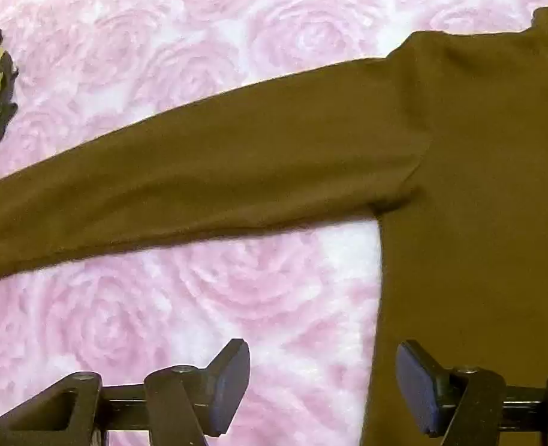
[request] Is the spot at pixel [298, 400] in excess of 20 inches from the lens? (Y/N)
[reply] N
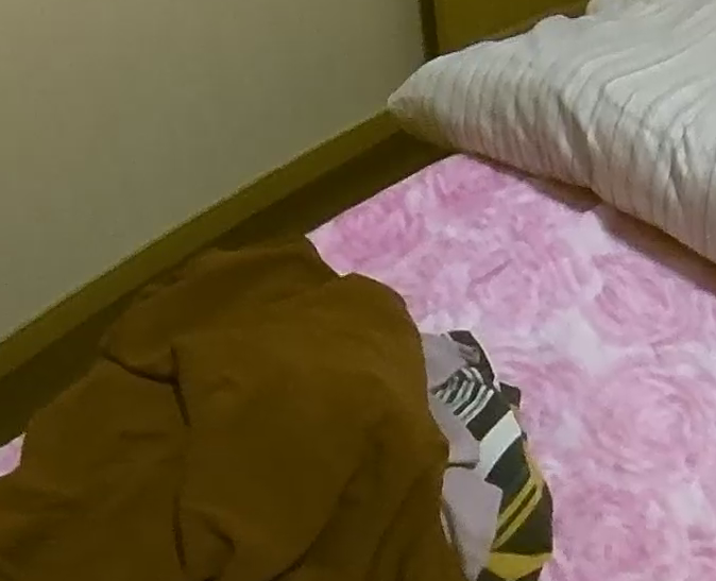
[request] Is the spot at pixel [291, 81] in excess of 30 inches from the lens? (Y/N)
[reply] Y
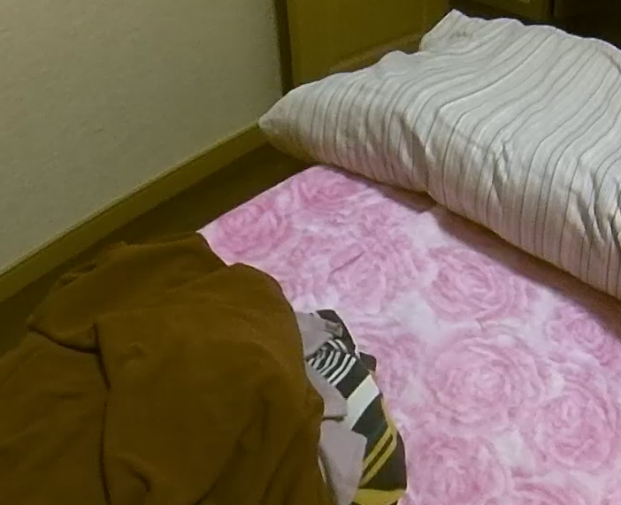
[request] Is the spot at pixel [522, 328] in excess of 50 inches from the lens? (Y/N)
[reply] N
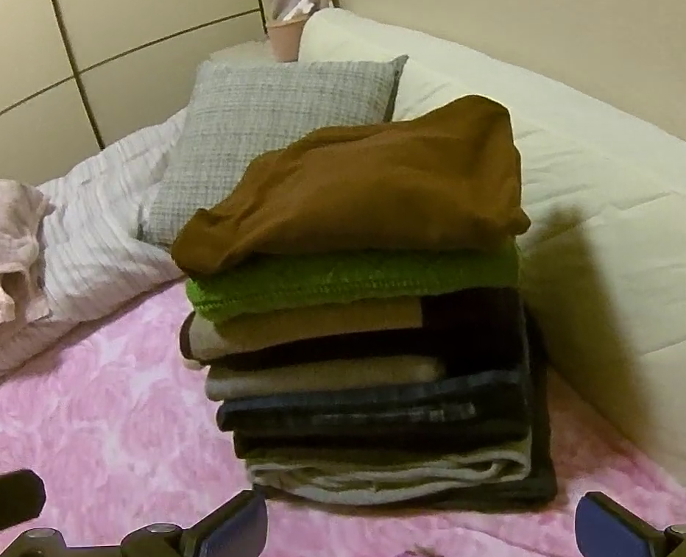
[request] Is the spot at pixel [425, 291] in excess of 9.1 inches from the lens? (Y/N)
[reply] Y
